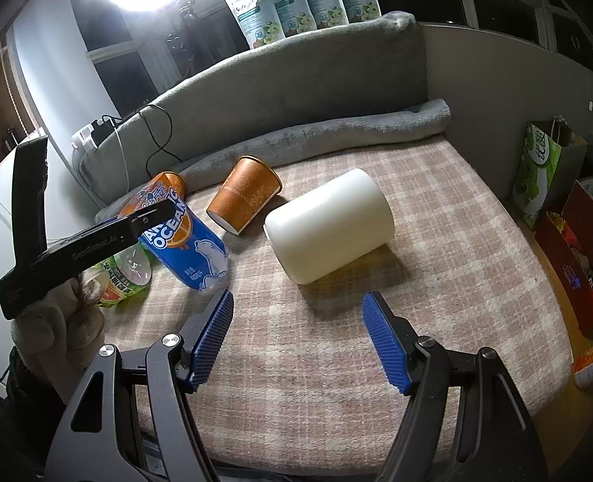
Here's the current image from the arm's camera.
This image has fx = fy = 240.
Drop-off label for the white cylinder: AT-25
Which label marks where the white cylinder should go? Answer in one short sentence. The white cylinder should go to AT-25.
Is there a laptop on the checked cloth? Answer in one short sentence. No, there is no laptop on the checked cloth.
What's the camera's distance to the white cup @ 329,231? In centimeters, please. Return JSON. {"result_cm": 17.2}
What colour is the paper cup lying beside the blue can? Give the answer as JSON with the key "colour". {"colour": "brown"}
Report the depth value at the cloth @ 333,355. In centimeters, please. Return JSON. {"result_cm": 16.4}
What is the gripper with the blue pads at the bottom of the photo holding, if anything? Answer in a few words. Nothing, its jaws are open
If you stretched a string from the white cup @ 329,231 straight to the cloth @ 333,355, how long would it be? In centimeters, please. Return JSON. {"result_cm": 9.5}
